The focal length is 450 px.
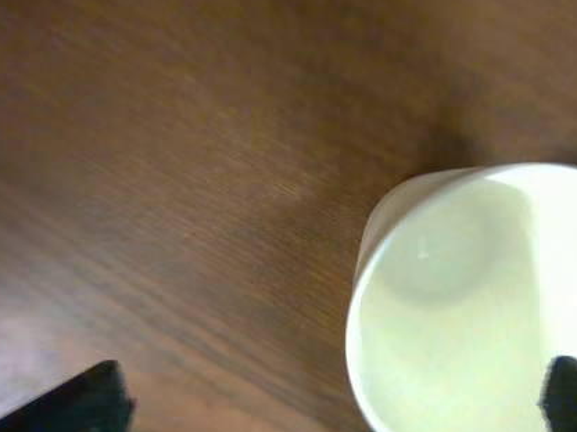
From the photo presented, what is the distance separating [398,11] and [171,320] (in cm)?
16.1

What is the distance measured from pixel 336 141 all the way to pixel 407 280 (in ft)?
0.21

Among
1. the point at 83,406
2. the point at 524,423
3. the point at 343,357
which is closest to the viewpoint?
the point at 83,406

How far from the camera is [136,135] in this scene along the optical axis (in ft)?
0.63

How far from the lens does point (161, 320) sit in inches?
8.08

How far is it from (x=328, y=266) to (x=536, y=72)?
4.58 inches

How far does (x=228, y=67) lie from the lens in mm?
184

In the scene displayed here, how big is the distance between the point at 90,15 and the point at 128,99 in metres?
0.03

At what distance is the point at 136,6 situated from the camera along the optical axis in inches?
7.24

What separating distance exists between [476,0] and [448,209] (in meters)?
0.08

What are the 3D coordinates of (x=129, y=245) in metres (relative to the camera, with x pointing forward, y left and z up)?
(0.201, 0.067, -0.013)

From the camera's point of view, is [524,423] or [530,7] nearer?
[524,423]

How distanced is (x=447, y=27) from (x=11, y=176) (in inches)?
7.41

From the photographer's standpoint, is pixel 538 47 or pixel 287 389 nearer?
pixel 538 47

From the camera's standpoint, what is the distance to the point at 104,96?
19.1 cm

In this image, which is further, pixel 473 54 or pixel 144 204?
pixel 144 204

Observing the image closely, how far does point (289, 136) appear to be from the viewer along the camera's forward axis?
7.31 inches

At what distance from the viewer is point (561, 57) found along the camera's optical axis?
16.8 cm

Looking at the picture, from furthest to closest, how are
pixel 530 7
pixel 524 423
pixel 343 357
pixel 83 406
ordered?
pixel 343 357, pixel 530 7, pixel 524 423, pixel 83 406

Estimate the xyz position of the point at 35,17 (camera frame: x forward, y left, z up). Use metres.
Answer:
(0.189, 0.098, 0.078)

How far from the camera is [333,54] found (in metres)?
0.18

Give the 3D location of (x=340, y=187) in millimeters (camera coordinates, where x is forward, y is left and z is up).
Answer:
(187, -22, 12)

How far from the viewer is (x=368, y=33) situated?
6.91 inches
